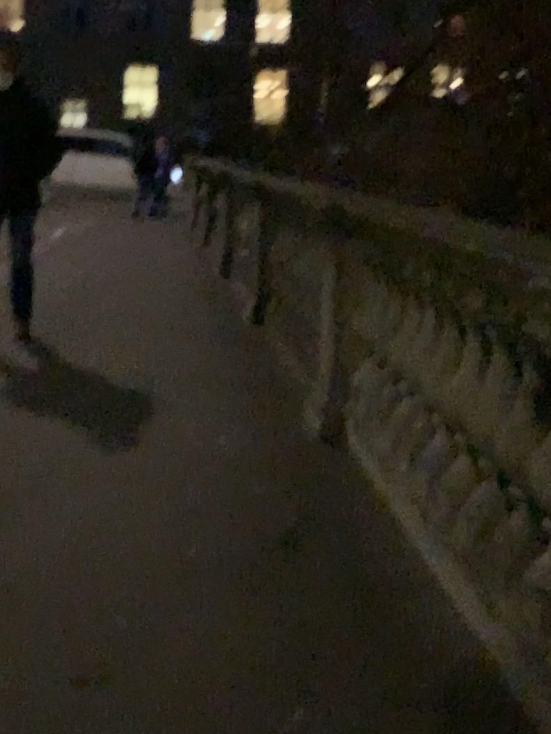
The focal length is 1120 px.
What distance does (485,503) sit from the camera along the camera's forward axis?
10.2ft

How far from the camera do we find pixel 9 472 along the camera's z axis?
454cm

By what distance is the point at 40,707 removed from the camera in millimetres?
2695

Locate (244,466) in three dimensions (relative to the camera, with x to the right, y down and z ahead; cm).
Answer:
(-13, 41, 464)

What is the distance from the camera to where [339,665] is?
293 cm

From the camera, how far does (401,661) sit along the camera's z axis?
2.96m

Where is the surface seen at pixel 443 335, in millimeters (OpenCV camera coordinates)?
(529, -99, 3562)

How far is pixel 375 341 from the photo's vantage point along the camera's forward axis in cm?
430

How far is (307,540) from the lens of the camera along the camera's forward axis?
3789 millimetres

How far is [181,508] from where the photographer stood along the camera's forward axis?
4117mm

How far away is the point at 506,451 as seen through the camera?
299 centimetres
